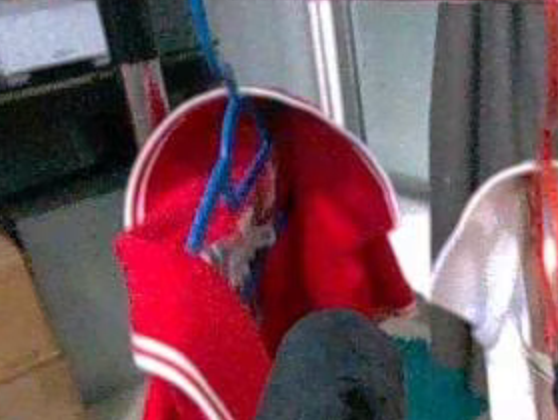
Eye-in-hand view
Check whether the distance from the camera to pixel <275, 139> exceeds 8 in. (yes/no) Yes.
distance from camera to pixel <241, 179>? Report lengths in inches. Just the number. 15.4
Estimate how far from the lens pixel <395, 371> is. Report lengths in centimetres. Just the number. 9.4
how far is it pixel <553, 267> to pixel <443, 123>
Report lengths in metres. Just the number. 1.007
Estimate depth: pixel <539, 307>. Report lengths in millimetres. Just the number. 312
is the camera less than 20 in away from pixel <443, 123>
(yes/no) No.
